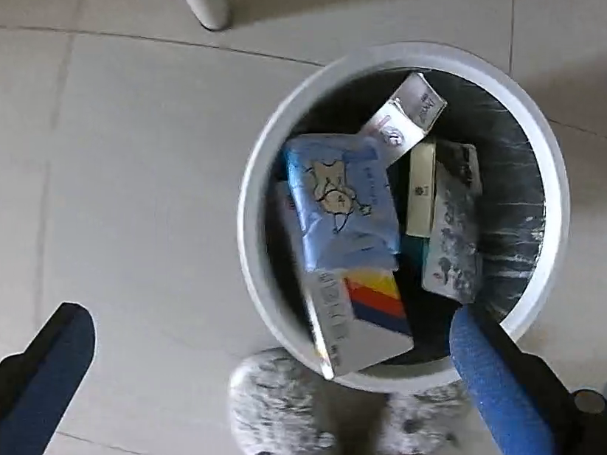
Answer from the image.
- Suppose the silver blister pack at pixel [451, 241] gets nudged to the right in the picture; would it end up more centred?
- No.
- Would the blue tissue pack at pixel [341, 203] have to move rightward in the image to sit directly above or below the silver blister pack at pixel [451, 241]?
- Yes.
